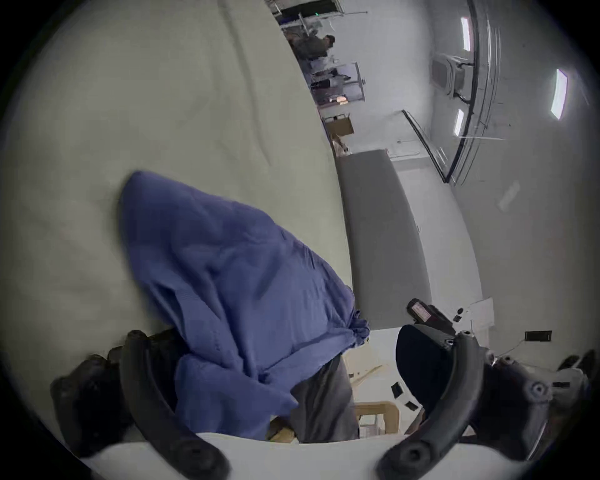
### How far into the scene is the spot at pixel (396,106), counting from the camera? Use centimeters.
It's roughly 533.2 centimeters from the lens.

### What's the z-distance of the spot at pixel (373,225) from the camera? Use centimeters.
I'd say 114.2 centimeters.

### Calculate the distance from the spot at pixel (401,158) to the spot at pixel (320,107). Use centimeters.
The distance is about 415.1 centimeters.

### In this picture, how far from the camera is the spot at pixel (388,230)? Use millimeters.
I'd say 1093 millimeters.

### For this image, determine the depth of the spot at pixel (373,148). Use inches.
Maybe 297.5 inches.

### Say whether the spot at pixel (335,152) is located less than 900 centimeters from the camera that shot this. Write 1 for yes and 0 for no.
1

